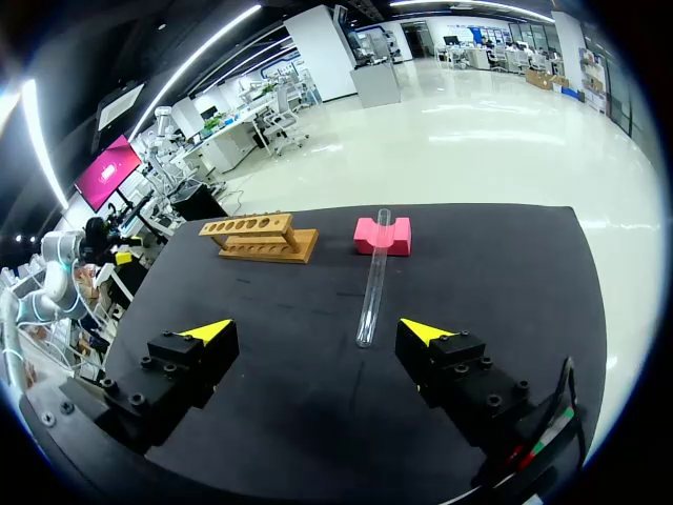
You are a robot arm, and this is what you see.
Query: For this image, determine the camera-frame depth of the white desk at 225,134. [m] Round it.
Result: about 3.25 m
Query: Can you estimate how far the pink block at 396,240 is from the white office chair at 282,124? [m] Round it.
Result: about 3.08 m
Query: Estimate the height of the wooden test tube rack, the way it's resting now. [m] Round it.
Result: about 0.08 m
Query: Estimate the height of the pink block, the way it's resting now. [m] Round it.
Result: about 0.04 m
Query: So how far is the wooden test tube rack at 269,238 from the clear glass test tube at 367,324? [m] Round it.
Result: about 0.26 m
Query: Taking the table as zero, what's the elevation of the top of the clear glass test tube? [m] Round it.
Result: about 0.03 m
